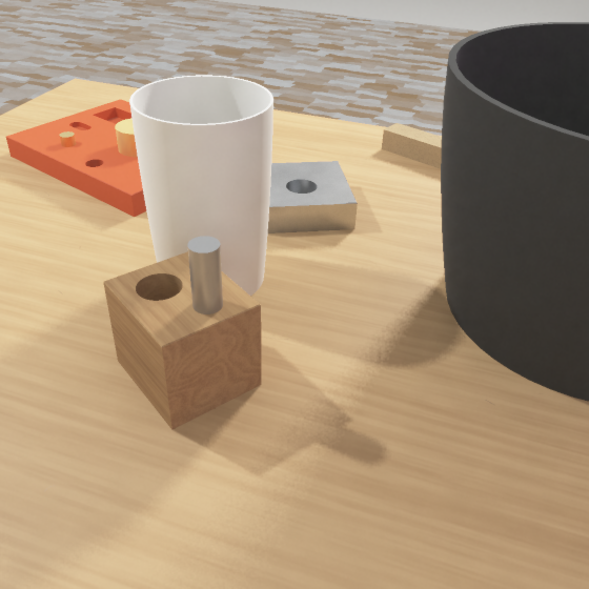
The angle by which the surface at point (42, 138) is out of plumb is 90 degrees.
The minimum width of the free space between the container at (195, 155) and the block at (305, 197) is 0.027 metres.
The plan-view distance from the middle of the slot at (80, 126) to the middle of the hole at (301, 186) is 0.226 metres.
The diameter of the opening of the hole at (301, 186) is 0.023 metres.
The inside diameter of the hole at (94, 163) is 0.014 metres.
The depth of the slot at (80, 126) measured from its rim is 0.005 metres.
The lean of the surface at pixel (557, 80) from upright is 6 degrees.
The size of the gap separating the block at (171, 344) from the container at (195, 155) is 0.014 metres.
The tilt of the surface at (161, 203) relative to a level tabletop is 88 degrees.
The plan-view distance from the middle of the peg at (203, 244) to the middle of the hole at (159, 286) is 0.029 metres.
